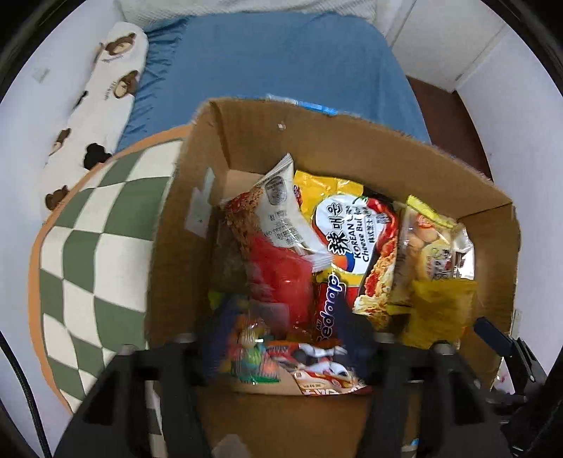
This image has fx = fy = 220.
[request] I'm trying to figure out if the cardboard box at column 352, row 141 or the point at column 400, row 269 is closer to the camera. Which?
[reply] the cardboard box at column 352, row 141
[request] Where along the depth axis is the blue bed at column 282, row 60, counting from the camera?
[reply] 25.0 inches
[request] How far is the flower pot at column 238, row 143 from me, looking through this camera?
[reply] flower pot not visible
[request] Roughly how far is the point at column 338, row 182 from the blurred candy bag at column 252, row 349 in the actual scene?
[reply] 6.8 inches
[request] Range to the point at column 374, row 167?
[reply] 6.7 inches
